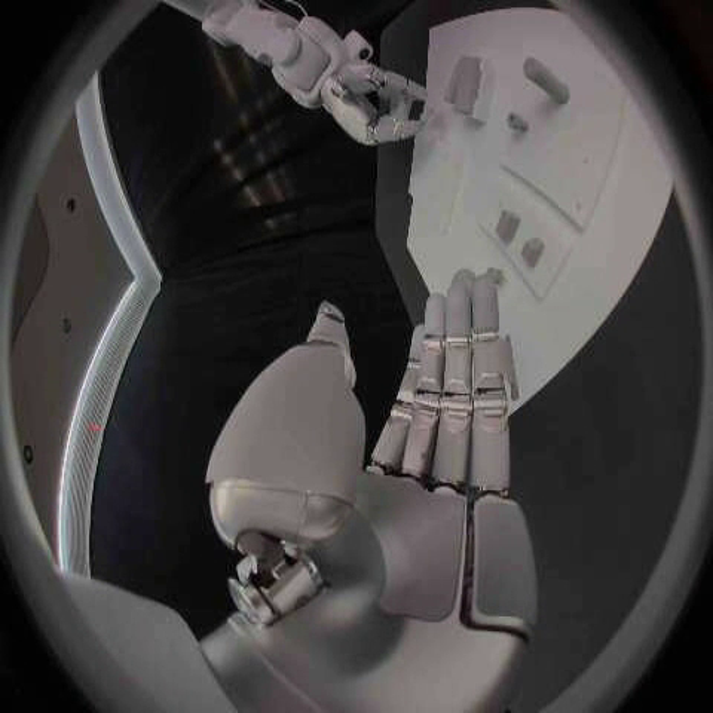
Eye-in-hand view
[request] Determine whether the point at (302, 274) is located at a distance greater than 0.6 m from the camera. (yes/no)
[reply] Yes
[request] If I'm looking through this camera, how far away is the point at (355, 214) in m? Roughly is fine.
[reply] Approximately 1.3 m.
[request] Which one is closer up, the point at (254, 312) or the point at (250, 245)?
[reply] I'd say the point at (254, 312).
[request] Which is at a greater distance from the camera, the point at (355, 321) or the point at (513, 306)?
[reply] Farther: the point at (355, 321)
[request] Let me check the distance from the point at (250, 245) to the point at (355, 214). Answer in m. Roughly is fine.
[reply] That's roughly 0.9 m.
[request] Based on this photo, what's the distance between the point at (181, 287) and the point at (355, 321) in m? Roughly is fine.
[reply] About 1.5 m, straight-line.
